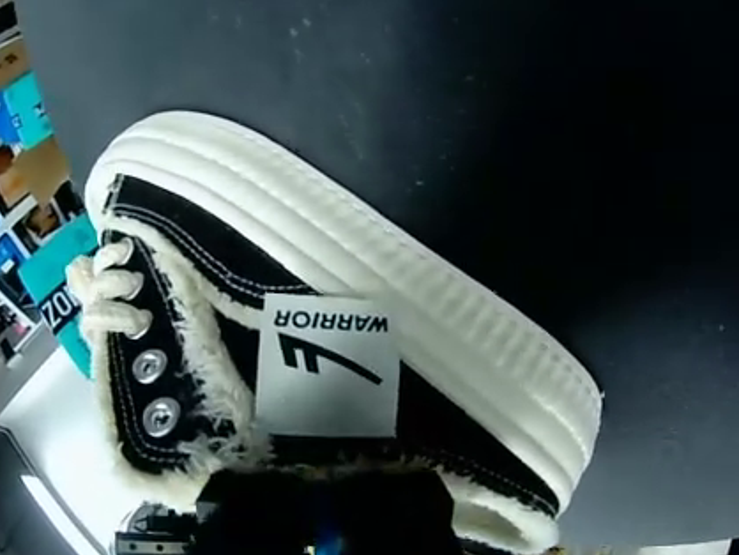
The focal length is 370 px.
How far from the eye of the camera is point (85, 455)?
241.2 cm

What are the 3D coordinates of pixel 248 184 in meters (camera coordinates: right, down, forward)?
(-0.037, -0.029, 0.109)

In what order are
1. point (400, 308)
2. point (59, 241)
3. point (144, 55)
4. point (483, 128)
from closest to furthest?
1. point (483, 128)
2. point (400, 308)
3. point (144, 55)
4. point (59, 241)

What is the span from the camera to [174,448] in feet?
0.255

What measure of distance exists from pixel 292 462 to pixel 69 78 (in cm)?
30.7

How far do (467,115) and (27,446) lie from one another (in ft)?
13.926

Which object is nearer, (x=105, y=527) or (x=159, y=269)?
(x=159, y=269)

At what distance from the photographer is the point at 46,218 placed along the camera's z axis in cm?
207.2

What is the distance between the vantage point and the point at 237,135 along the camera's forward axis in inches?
4.62

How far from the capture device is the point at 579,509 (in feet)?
0.528

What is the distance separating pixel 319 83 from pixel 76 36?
196 mm

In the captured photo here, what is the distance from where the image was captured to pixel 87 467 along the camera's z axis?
2356mm

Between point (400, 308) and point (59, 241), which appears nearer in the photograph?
point (400, 308)

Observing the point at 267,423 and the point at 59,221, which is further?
the point at 59,221

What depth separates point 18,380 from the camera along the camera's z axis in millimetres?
2330

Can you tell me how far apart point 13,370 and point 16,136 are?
3133mm

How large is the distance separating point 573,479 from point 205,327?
0.118 meters

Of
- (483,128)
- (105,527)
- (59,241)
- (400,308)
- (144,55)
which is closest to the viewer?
(483,128)

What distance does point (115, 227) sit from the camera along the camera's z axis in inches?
4.51

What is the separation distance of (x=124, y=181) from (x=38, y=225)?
313.1 cm

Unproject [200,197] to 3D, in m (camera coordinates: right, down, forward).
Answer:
(-0.054, -0.027, 0.110)

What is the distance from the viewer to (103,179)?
0.125 meters

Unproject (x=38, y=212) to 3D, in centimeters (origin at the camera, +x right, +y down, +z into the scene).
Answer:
(-253.9, -54.8, 199.9)
